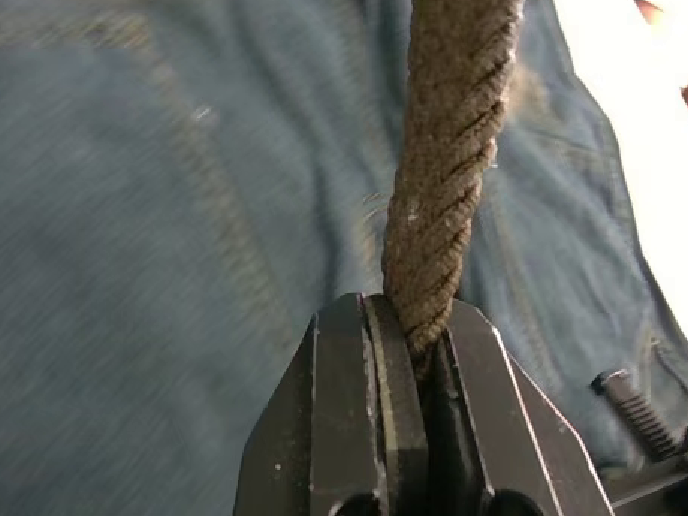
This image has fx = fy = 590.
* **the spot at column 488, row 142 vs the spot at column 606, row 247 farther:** spot at column 606, row 247
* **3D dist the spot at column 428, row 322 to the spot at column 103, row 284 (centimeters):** 10.5
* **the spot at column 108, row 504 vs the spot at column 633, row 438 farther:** spot at column 633, row 438
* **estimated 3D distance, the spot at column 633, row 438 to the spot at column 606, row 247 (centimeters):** 12.8
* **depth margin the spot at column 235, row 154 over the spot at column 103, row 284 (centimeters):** 4.5
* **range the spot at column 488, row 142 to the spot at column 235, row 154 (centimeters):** 13.8
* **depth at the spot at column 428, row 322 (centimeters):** 7.6
